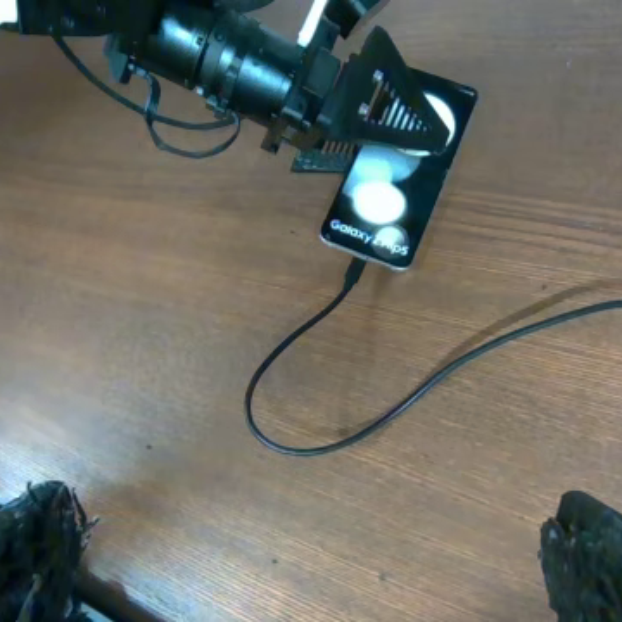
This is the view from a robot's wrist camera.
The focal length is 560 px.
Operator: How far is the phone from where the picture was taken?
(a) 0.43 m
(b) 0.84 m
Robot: a
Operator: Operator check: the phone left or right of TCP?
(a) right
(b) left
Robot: a
